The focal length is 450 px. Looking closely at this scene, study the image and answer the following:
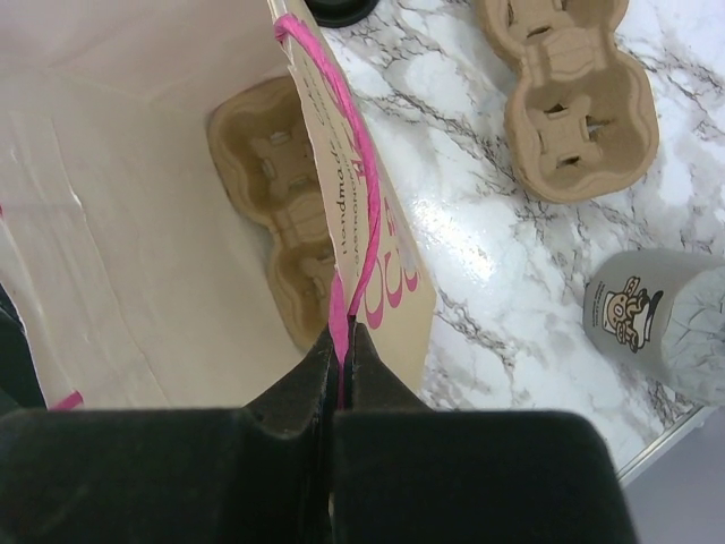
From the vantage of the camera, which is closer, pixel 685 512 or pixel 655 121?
pixel 655 121

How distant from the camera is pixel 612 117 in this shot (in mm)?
351

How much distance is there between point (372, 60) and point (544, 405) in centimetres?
35.5

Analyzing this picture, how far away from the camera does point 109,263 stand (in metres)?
0.222

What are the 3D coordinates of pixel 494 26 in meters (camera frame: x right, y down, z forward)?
(0.096, -0.184, 0.327)

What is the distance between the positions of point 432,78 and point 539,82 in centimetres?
9.5

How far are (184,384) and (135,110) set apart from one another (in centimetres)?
16.7

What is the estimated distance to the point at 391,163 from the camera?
399mm

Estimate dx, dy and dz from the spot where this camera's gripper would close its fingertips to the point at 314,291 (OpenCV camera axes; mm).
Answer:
(-36, -5, 216)

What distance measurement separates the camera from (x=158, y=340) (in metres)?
0.231

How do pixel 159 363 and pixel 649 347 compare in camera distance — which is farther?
pixel 649 347

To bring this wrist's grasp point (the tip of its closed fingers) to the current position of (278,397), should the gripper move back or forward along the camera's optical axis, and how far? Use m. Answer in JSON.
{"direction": "back", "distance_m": 0.063}

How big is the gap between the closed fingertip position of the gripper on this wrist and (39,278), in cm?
13.9

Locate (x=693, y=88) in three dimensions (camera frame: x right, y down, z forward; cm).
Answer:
(28.8, -16.3, 38.6)

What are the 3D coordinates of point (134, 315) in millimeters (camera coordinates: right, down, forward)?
(-117, 21, 224)

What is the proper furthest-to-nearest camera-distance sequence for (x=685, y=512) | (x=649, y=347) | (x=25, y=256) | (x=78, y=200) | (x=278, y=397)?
1. (x=685, y=512)
2. (x=649, y=347)
3. (x=78, y=200)
4. (x=25, y=256)
5. (x=278, y=397)

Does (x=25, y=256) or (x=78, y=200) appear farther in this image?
(x=78, y=200)

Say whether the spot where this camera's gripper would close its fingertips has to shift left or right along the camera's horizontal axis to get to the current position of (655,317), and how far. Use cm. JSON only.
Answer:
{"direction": "right", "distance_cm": 20.8}

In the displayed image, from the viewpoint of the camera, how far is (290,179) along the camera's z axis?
1.139 ft

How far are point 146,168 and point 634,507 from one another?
20.60 inches

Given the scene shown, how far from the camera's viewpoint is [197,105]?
0.312 m

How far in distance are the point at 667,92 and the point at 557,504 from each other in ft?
1.546

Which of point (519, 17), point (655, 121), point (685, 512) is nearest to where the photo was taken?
point (655, 121)

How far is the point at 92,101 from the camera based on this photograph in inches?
9.42

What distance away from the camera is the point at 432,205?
402mm

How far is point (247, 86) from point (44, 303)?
211 mm

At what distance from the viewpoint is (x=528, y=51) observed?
330mm
